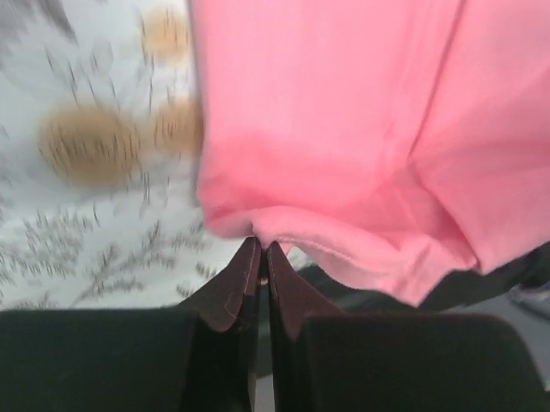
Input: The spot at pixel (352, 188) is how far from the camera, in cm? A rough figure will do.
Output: 21 cm
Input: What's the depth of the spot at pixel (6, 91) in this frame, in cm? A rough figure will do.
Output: 13 cm
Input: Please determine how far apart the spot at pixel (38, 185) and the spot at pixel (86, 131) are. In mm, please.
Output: 34 mm
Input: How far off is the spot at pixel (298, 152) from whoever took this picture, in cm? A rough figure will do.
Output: 19 cm
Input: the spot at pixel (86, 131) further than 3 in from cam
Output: Yes
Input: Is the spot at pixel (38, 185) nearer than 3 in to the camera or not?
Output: No
